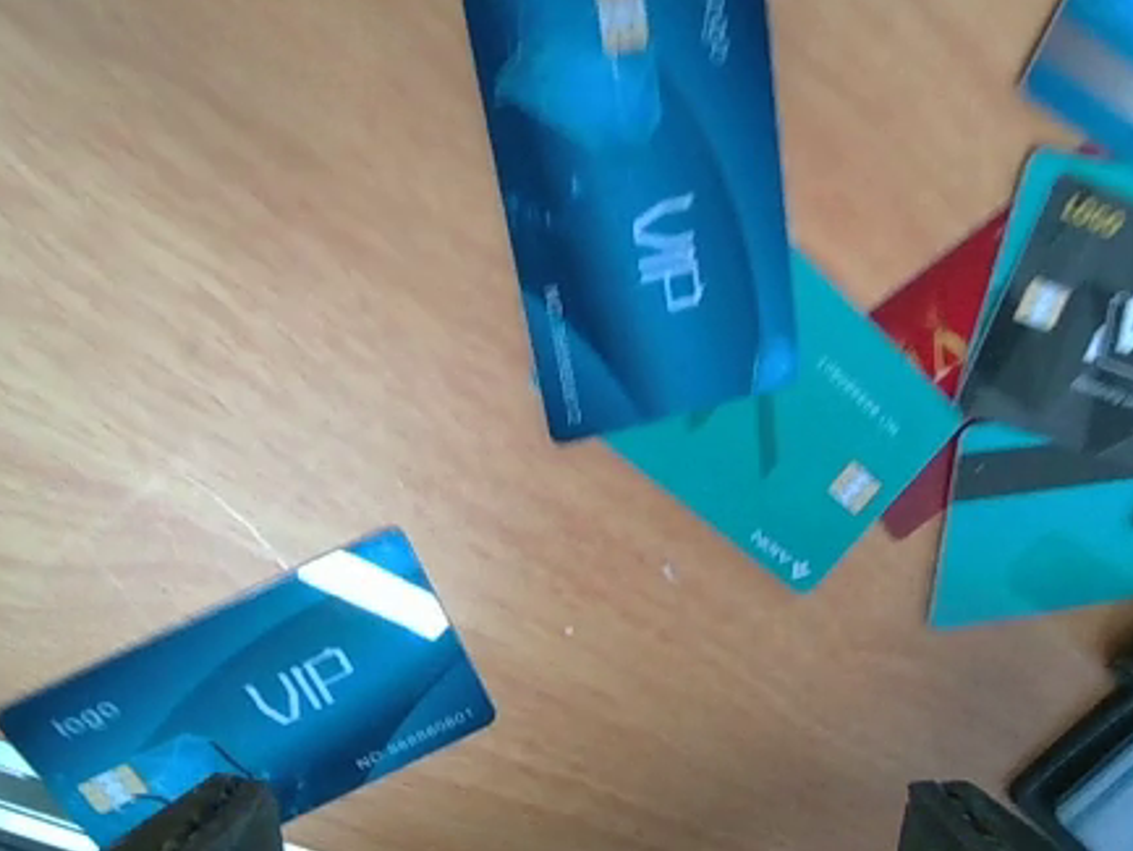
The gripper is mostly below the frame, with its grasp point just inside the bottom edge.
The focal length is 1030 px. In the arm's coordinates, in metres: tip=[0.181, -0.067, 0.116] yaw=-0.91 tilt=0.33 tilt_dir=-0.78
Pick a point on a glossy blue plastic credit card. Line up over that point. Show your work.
Glossy blue plastic credit card: pixel (320, 682)
Spot straight below the gripper: (405, 422)
Error right in the picture: about -0.021 m
Error up in the picture: about -0.055 m
Picture right, in the arm's axes = (cos(yaw), sin(yaw)) = (cos(-0.91), sin(-0.91)) = (0.614, -0.790)
Picture up, in the arm's axes = (-sin(yaw), cos(yaw)) = (0.790, 0.614)
Move = error right * picture right + error up * picture up = -0.021 * (0.614, -0.790) + (-0.055) * (0.790, 0.614) = (-0.056, -0.017) m
New position = tip + move = (0.181, -0.067) + (-0.056, -0.017) = (0.125, -0.084) m
Length of the move = sqrt((-0.056)^2 + (-0.017)^2) = 0.059 m
Lined up before moving (within 0.02 m)? 0.059 >= 0.02, so no
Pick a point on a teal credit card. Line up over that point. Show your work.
Teal credit card: pixel (791, 467)
Spot straight below the gripper: (405, 422)
Error right in the picture: about 0.080 m
Error up in the picture: about -0.018 m
Picture right, in the arm's axes = (cos(yaw), sin(yaw)) = (cos(-0.91), sin(-0.91)) = (0.614, -0.790)
Picture up, in the arm's axes = (-sin(yaw), cos(yaw)) = (0.790, 0.614)
Move = error right * picture right + error up * picture up = 0.080 * (0.614, -0.790) + (-0.018) * (0.790, 0.614) = (0.035, -0.074) m
New position = tip + move = (0.181, -0.067) + (0.035, -0.074) = (0.216, -0.141) m
Length of the move = sqrt(0.035^2 + (-0.074)^2) = 0.082 m
Lined up before moving (within 0.02 m)? 0.082 >= 0.02, so no
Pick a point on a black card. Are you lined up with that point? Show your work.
Black card: pixel (1129, 310)
Spot straight below the gripper: (405, 422)
Error right in the picture: about 0.159 m
Error up in the picture: about 0.012 m
Picture right, in the arm's axes = (cos(yaw), sin(yaw)) = (cos(-0.91), sin(-0.91)) = (0.614, -0.790)
Picture up, in the arm's axes = (-sin(yaw), cos(yaw)) = (0.790, 0.614)
Move = error right * picture right + error up * picture up = 0.159 * (0.614, -0.790) + 0.012 * (0.790, 0.614) = (0.107, -0.118) m
New position = tip + move = (0.181, -0.067) + (0.107, -0.118) = (0.288, -0.185) m
Length of the move = sqrt(0.107^2 + (-0.118)^2) = 0.159 m
Lined up (within 0.02 m)? 0.159 >= 0.02, so no
